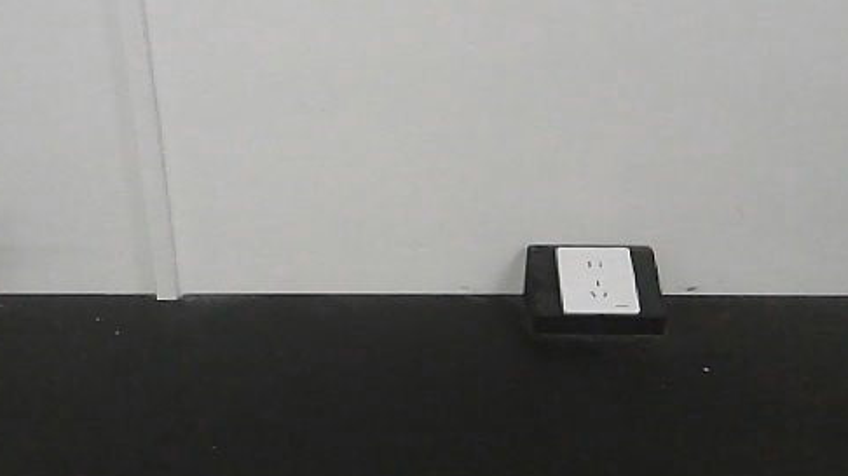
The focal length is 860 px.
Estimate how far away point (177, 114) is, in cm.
95.6
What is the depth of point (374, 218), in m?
1.01
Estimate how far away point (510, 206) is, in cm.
100.4
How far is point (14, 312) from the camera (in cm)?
102.2
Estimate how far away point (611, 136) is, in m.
0.97
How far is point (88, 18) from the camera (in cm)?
92.2
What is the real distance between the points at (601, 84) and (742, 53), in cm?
15.6
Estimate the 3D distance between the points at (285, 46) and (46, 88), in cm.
27.6
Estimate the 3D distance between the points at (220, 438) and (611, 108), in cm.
54.2
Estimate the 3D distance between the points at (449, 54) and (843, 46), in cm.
42.4
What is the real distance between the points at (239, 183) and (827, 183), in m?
0.68
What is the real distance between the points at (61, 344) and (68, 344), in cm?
1.6
